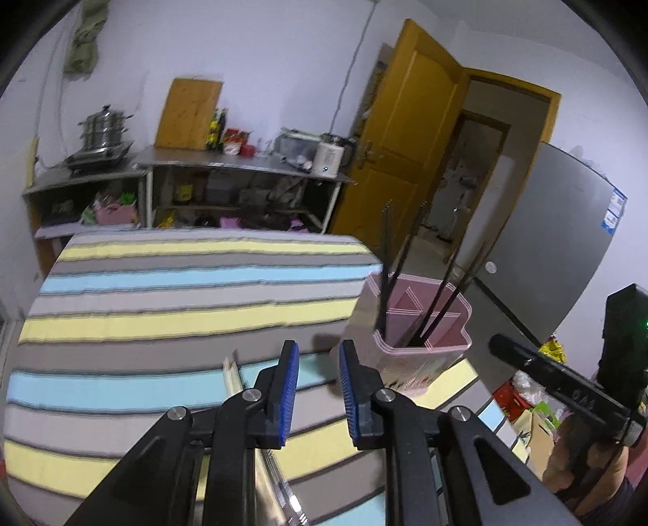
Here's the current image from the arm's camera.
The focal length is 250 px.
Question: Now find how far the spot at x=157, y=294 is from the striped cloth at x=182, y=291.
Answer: 0.044 m

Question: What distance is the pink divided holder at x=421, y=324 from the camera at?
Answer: 0.276 m

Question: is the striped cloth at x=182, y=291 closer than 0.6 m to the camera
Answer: yes

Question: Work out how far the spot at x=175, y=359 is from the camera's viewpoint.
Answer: 0.259 m

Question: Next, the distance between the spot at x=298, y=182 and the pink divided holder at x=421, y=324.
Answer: 1.443 m

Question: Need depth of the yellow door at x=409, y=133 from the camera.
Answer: 1.400 m

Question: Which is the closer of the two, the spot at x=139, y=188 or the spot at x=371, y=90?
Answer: the spot at x=139, y=188

